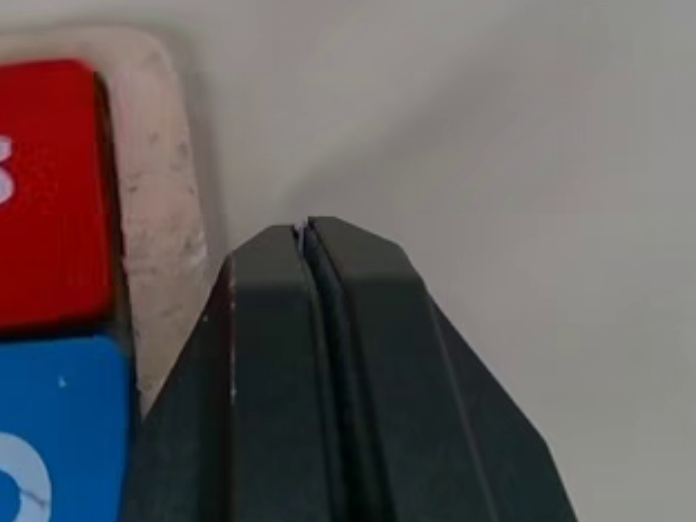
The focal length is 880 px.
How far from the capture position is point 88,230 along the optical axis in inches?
3.83

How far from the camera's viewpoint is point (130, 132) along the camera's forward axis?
0.11 m

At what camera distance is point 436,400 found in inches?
2.64

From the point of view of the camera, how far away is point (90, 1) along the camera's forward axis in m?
0.13

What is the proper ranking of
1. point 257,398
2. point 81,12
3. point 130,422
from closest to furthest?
point 257,398 < point 130,422 < point 81,12

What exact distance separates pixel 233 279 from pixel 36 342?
0.095ft

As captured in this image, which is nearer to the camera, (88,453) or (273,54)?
(88,453)

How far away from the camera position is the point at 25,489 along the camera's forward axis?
8.6 cm

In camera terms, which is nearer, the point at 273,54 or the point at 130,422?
the point at 130,422

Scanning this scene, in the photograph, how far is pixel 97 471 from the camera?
86 millimetres

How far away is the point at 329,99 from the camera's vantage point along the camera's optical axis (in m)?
0.13

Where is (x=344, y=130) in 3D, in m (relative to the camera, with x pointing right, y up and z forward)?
(-0.001, 0.019, 0.124)

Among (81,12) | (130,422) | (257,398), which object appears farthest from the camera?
(81,12)

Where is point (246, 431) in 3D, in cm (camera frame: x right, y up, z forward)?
(-0.7, -1.2, 6.3)

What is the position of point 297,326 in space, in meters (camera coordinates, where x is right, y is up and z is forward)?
(-0.004, -0.005, 0.072)

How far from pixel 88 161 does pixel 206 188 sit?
1.9 cm

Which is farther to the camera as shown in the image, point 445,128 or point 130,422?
point 445,128

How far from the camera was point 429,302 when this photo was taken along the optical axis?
0.08m

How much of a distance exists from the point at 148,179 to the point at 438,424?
6.0cm

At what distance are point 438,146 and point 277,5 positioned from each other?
3.3 centimetres

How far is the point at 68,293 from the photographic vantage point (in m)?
0.09
